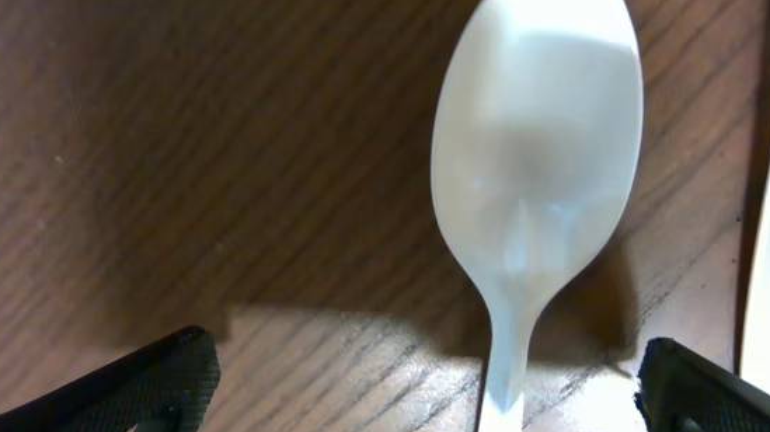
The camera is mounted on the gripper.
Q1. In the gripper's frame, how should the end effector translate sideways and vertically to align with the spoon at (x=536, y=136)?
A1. right by 0.8 inches; up by 1.8 inches

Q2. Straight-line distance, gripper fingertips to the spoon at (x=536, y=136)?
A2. 2.1 inches

